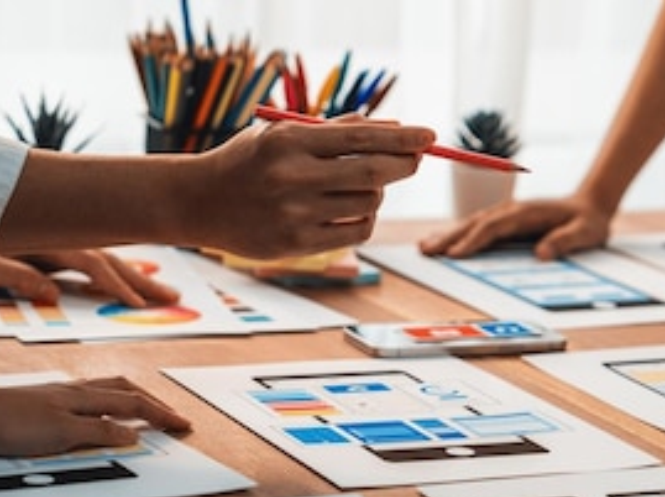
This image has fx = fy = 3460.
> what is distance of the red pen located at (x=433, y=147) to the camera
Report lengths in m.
1.83 metres or so.
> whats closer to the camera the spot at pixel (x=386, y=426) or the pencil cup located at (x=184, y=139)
Going with the spot at pixel (x=386, y=426).
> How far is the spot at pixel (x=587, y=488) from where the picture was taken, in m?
Close to 1.79 metres.
